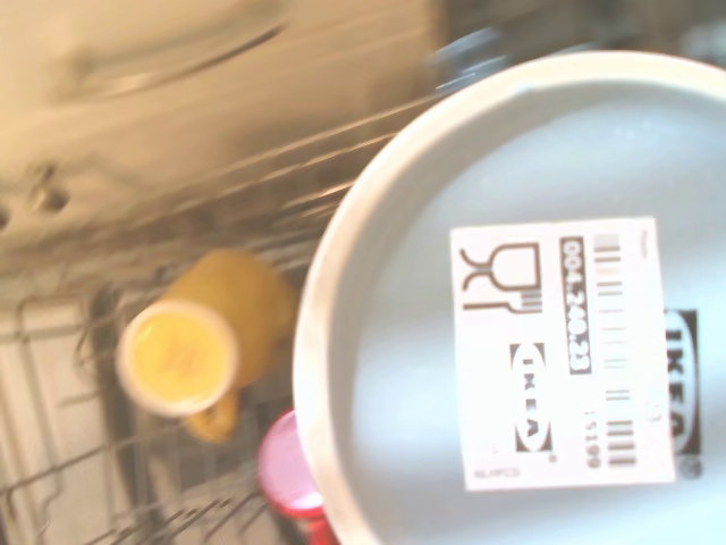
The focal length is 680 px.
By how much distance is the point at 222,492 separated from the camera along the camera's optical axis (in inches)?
23.06

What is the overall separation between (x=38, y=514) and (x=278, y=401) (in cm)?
24.0

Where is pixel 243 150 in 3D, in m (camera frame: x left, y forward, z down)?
(0.096, 0.503, -0.093)

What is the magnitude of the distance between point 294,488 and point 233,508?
0.16m

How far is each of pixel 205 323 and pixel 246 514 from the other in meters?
0.22

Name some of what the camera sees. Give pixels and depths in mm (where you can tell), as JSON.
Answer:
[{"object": "white label", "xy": [534, 329]}, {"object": "yellow mug", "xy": [186, 353], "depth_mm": 452}]

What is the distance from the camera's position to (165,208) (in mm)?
531

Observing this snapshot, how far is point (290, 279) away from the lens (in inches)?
21.63

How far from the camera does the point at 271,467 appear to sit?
1.513ft

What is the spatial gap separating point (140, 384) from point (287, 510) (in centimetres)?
12.9

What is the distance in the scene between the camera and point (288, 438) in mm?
464

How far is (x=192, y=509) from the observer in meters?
0.59

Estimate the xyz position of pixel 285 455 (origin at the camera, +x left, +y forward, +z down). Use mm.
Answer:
(59, 461, 121)

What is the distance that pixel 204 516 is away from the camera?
0.59 meters

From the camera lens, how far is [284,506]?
452 millimetres
